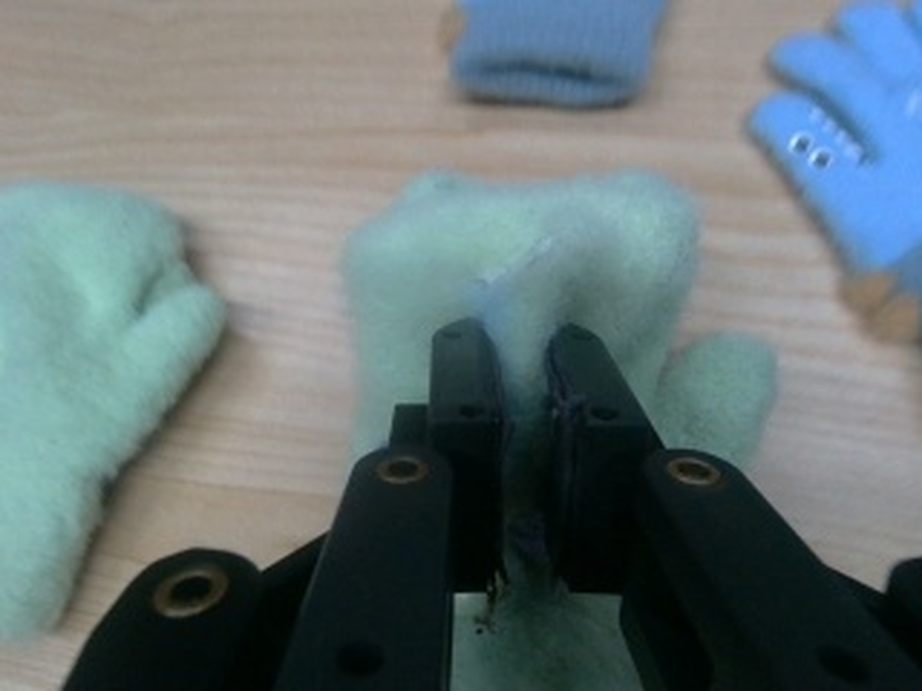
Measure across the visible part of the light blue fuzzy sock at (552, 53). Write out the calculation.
Real size ~ 5.7 cm
Endpoints: (453, 53), (649, 53)
Size in pixels = 649 - 453 = 196 px
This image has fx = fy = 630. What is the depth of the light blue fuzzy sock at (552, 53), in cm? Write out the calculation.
Depth = focal length * real size / size in pixels = 630 * 5.7 / 196 = 18.3 cm
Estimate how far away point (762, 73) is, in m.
0.187
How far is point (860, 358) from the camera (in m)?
0.144
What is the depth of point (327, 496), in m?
0.146
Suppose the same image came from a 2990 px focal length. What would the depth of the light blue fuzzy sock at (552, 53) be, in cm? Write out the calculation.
Depth = focal length * real size / size in pixels = 2990 * 5.7 / 196 = 87.0 cm
